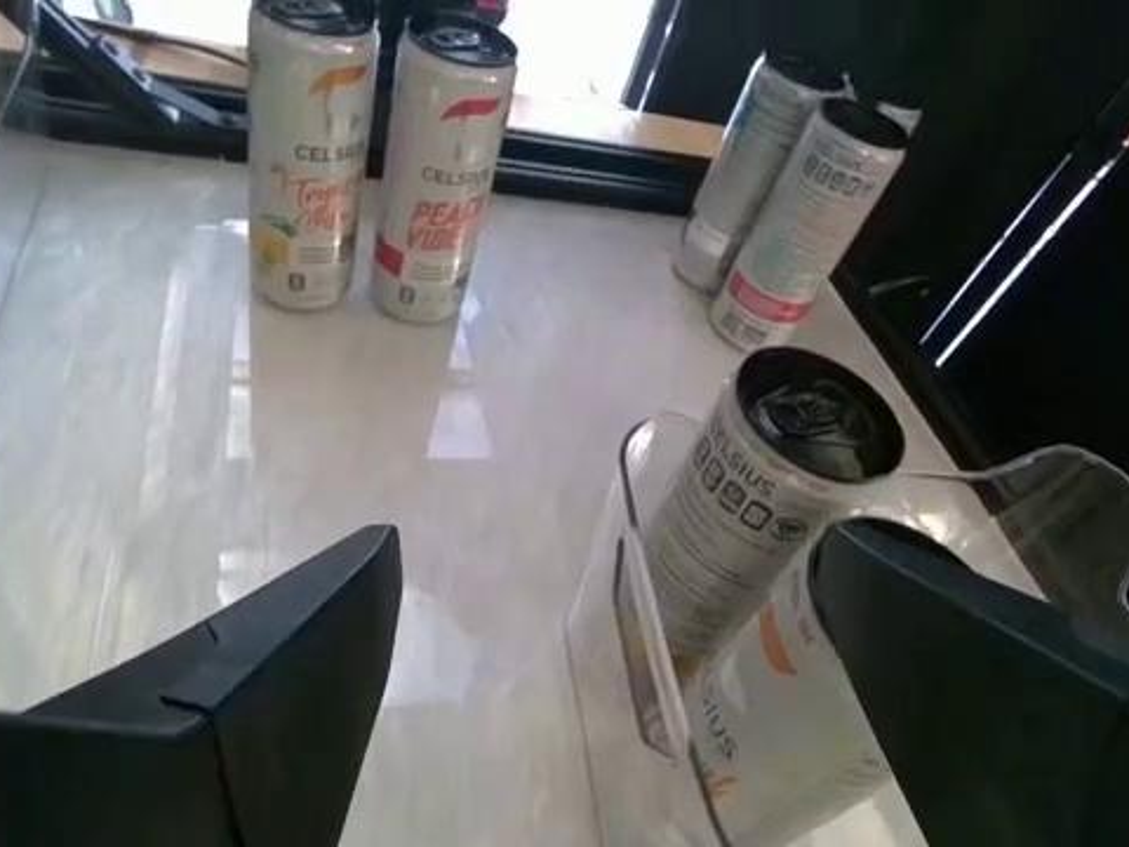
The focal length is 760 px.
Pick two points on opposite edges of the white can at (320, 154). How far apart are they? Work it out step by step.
Actual size ≈ 5.4 cm
Endpoints: (251, 153), (366, 156)
Size in pixels = √((366 - 251)² + (156 - 153)²) = 115 px
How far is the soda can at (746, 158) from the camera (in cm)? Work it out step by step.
Actual size ≈ 15.8 cm
Endpoints: (676, 274), (805, 63)
Size in pixels = √((805 - 676)² + (274 - 63)²) = 247 px
Depth = focal length × actual size / size in pixels = 760 × 15.8 / 247 = 48.6 cm
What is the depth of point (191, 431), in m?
0.357
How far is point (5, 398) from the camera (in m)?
0.341
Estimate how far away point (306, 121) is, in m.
0.344
